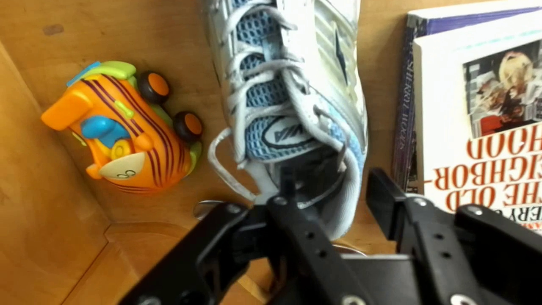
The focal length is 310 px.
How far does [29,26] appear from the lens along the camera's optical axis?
0.865ft

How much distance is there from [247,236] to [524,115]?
197 mm

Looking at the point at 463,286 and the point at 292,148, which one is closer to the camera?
the point at 463,286

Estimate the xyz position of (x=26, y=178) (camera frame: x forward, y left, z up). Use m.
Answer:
(0.294, 0.234, -0.024)

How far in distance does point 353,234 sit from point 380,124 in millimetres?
138

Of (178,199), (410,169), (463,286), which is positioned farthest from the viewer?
(178,199)

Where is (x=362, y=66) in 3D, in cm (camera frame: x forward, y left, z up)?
(24.0, -6.9, 6.7)

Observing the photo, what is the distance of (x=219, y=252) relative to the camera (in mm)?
99

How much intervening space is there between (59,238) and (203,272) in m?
0.314

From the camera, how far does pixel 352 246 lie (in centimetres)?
35.3

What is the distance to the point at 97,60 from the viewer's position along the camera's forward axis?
0.890 feet

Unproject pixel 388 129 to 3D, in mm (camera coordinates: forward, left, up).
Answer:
(266, -99, 20)

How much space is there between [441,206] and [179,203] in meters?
0.262

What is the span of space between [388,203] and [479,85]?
0.113 metres

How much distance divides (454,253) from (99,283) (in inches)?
15.48

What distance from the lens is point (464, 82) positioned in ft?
0.627

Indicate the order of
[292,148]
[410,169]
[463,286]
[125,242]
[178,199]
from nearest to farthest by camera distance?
[463,286], [292,148], [410,169], [178,199], [125,242]

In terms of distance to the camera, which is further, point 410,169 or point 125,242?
point 125,242

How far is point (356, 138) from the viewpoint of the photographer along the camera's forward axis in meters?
0.168

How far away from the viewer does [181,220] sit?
36.8 centimetres

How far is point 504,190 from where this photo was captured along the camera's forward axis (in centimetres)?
23.0

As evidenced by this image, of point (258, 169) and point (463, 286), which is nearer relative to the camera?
point (463, 286)

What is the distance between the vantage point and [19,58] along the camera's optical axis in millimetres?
281
